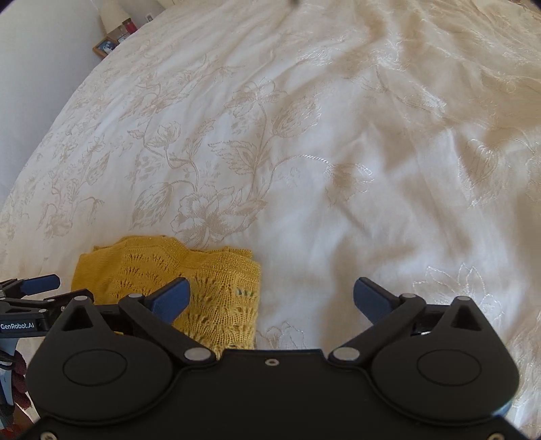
Compare the depth of the surface at <306, 190> and the surface at <284, 126>; which is closer to the camera?

The surface at <306, 190>

Does the camera see the surface at <405, 308> at a greater distance than the surface at <161, 61>?

No

closer one? the surface at <457, 201> / the surface at <431, 65>

The surface at <457, 201>

Distance of the surface at <436, 239> from the lens?

14.7 centimetres

For the log: distance between the surface at <436, 239> and the surface at <405, 308>?

9.8 centimetres

For the log: distance between the surface at <431, 65> and the surface at <457, 201>?

19.3 centimetres

